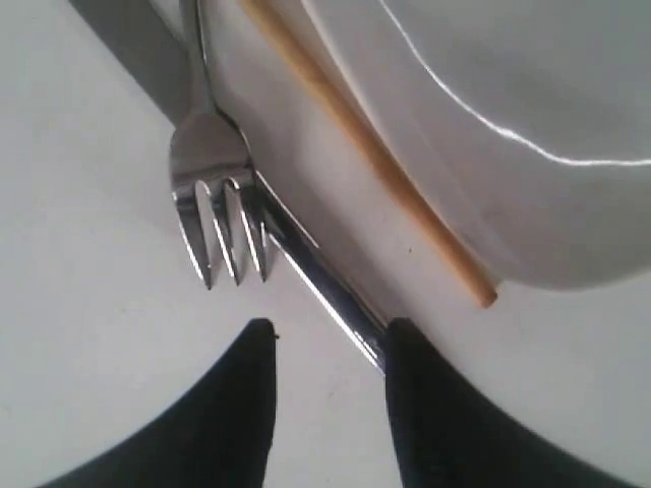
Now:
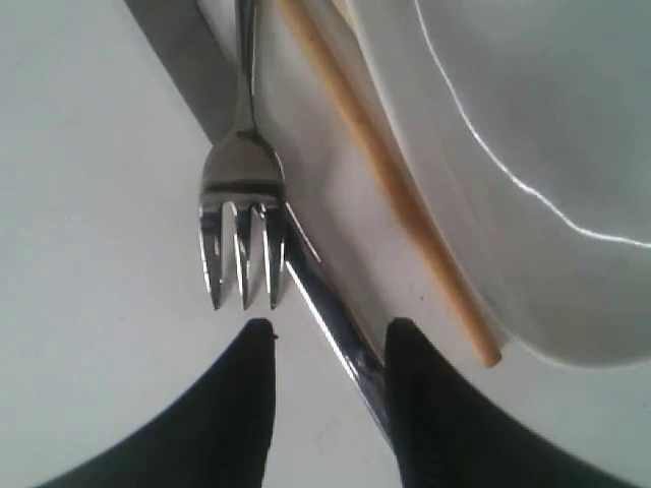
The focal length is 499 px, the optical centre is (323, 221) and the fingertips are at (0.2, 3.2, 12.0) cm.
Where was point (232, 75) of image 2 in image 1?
[183, 54]
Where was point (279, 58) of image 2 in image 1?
[228, 27]
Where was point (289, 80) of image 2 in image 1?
[243, 50]
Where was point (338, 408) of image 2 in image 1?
[345, 371]
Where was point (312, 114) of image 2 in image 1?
[270, 81]
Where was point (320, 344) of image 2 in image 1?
[318, 311]
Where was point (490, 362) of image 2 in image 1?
[486, 302]
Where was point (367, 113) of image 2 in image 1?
[326, 74]
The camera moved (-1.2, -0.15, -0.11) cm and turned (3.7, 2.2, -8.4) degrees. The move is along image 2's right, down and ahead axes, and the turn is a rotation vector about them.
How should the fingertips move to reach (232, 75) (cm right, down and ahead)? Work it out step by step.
Match in image 1: (183, 54)
Lens distortion: small
With the camera's turn undone = (183, 54) rotated by (-3.7, -2.2, 8.4) degrees = (189, 68)
Shift in x = 189 - 232 = -43 px
Pixels from centre = 189 - 323 = -134 px
Depth = (focal length * move right - pixels from centre * move ahead) / shift = (499 * (-1.2) - (-134) * (-0.11)) / (-43) = (-598.8 - 14.74) / (-43) = -613.54 / (-43) = 14.3 cm
Right of the camera = (x - centre x) * depth / focal length = (232 - 323) * 14.3 / 499 = -2.6 cm
Down from the camera = (y - centre y) * depth / focal length = (75 - 221) * 14.3 / 499 = -4.2 cm
From the fingertips = (right, down, depth) - fingertips = (-2.6, -4.2, 14.3) - (0.2, 3.2, 12.0) = (-2.8, -7.4, 2.3) cm
Is that point where the fingertips would close? no
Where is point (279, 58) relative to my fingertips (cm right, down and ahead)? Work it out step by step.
Match in image 1: (228, 27)
Lens distortion: small
With the camera's turn undone = (228, 27) rotated by (-3.7, -2.2, 8.4) degrees = (237, 49)
Shift in x = 237 - 279 = -42 px
Pixels from centre = 237 - 323 = -86 px
Depth = (focal length * move right - pixels from centre * move ahead) / shift = (499 * (-1.2) - (-86) * (-0.11)) / (-42) = (-598.8 - 9.46) / (-42) = -608.26 / (-42) = 14.5 cm
Right of the camera = (x - centre x) * depth / focal length = (279 - 323) * 14.5 / 499 = -1.3 cm
Down from the camera = (y - centre y) * depth / focal length = (58 - 221) * 14.5 / 499 = -4.7 cm
From the fingertips = (right, down, depth) - fingertips = (-1.3, -4.7, 14.5) - (0.2, 3.2, 12.0) = (-1.5, -7.9, 2.5) cm
Is that point where the fingertips would close? no
